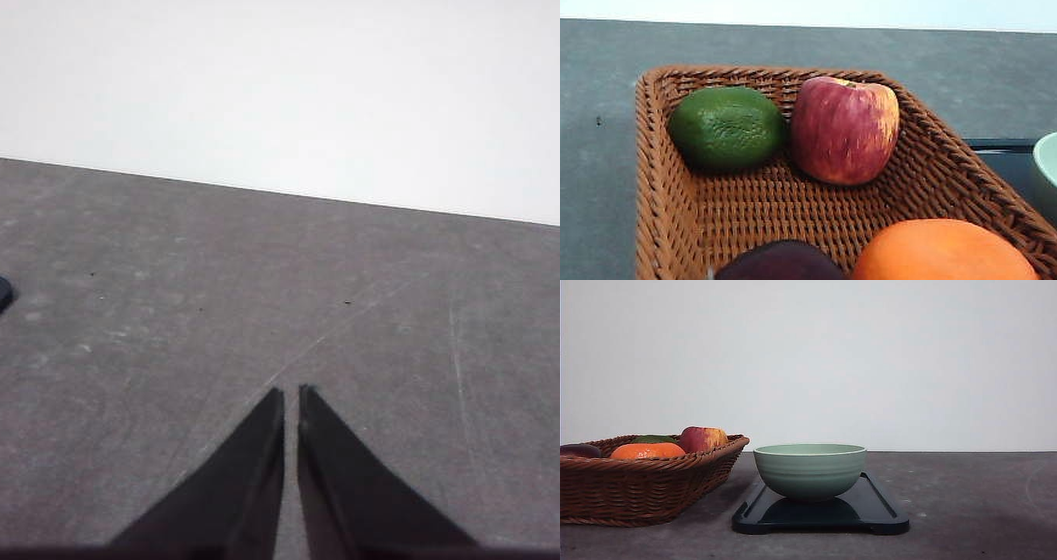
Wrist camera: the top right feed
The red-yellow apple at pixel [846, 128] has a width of 7 cm.
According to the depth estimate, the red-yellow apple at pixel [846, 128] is 34 cm from the camera.
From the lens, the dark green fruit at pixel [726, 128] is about 35 cm away.
